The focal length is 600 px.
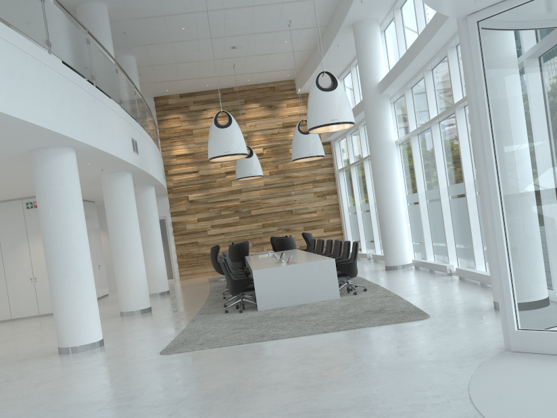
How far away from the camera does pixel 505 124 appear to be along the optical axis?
5.38 metres

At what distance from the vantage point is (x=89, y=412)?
5.48m

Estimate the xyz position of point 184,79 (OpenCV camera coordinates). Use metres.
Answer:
(-3.11, -4.26, 20.10)

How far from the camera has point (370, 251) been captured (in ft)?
65.2

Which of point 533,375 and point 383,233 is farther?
point 383,233

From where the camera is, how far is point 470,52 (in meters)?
5.61

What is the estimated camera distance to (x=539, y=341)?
5.24 meters

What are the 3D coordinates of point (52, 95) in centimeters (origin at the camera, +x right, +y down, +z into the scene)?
(-301, -151, 813)

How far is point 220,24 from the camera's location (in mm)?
15407

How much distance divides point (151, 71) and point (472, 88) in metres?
14.6

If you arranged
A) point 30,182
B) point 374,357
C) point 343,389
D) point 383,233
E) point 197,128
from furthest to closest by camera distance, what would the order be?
point 197,128 → point 383,233 → point 30,182 → point 374,357 → point 343,389

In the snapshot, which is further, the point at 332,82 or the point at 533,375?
the point at 332,82

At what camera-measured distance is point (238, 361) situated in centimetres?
674

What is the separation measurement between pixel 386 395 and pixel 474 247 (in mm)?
6664

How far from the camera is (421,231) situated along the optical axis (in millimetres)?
14636

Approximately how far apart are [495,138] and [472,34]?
98 centimetres

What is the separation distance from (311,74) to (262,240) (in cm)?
620

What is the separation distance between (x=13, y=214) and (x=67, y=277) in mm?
7583

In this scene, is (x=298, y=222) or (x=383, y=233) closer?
(x=383, y=233)

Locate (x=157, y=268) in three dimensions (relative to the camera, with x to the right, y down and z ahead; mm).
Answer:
(-3361, 1664, 16629)

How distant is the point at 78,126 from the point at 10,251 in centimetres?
798

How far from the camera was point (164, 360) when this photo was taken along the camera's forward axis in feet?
24.4

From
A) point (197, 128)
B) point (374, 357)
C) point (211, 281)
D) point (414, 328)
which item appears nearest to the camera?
point (374, 357)
